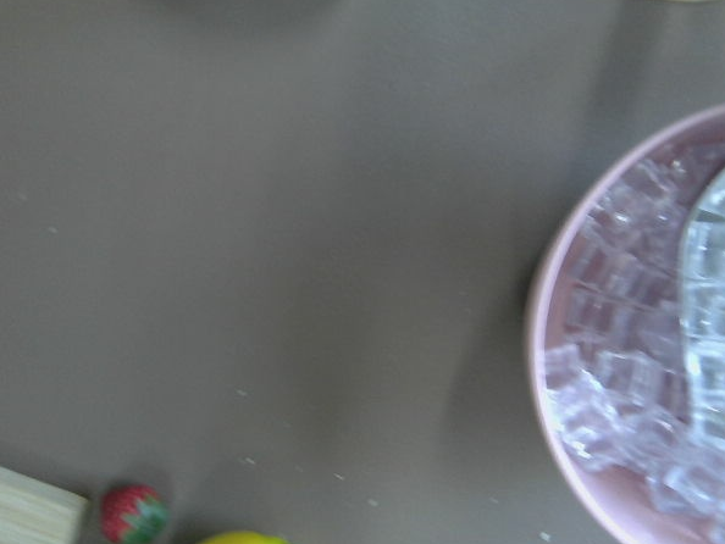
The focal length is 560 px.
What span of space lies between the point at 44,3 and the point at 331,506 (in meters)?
0.333

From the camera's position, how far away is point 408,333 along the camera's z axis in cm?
31.8

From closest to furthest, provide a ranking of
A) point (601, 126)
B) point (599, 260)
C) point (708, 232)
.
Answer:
point (708, 232)
point (599, 260)
point (601, 126)

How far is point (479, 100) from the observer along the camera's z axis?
0.318 m

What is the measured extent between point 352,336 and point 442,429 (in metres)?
0.073

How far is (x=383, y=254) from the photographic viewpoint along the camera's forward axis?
31.9cm

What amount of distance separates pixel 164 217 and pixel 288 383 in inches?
4.66

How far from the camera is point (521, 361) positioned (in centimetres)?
31.7

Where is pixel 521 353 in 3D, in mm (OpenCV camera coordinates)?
(89, 45, 317)

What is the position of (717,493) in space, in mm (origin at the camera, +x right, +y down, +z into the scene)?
(151, 94, 241)

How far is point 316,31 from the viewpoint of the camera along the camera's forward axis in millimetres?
319

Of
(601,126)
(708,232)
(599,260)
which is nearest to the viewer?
(708,232)

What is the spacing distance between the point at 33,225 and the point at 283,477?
20.4 centimetres

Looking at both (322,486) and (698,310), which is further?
(322,486)

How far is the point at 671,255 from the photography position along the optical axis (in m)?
0.254

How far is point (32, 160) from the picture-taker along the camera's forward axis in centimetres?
32.1

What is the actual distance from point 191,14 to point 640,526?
13.60 inches

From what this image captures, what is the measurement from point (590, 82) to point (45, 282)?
12.93 inches

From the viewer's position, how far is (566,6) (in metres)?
0.317

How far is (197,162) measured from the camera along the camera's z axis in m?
0.320

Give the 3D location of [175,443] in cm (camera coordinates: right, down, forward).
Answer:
(-10.7, 9.8, 32.0)

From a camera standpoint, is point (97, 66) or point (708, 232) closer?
point (708, 232)

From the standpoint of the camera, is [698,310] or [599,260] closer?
[698,310]
